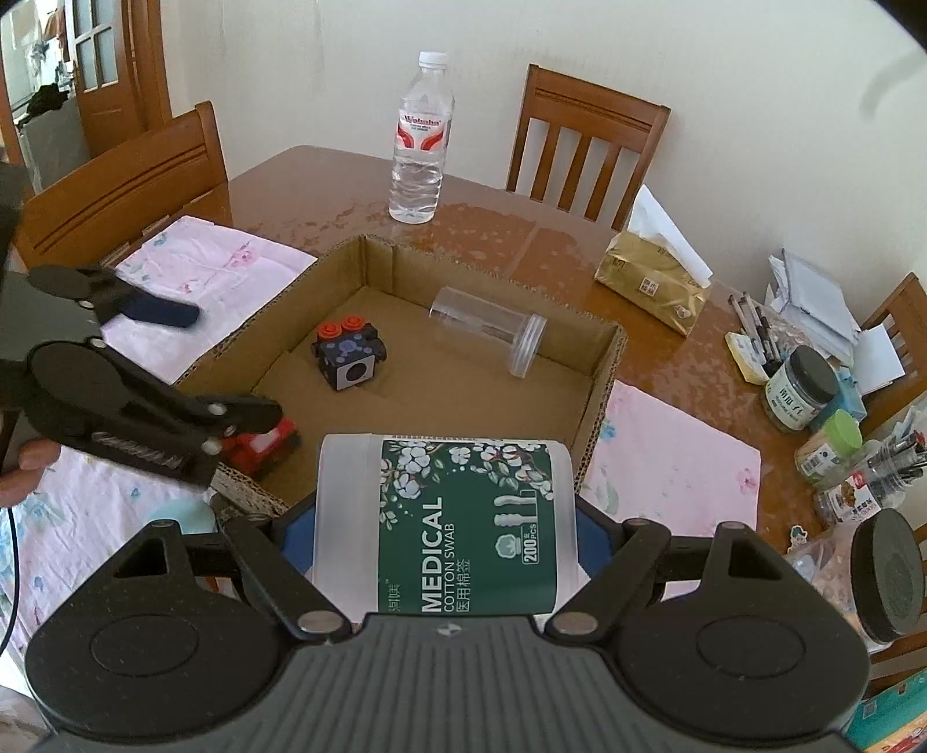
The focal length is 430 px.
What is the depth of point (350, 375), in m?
0.314
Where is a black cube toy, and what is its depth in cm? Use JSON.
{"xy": [348, 354], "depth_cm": 30.7}
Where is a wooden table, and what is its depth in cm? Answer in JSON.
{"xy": [510, 232], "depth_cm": 52.3}
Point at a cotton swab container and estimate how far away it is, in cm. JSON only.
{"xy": [458, 522], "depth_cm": 11.3}
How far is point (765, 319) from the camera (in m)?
0.479
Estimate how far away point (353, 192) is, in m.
0.551
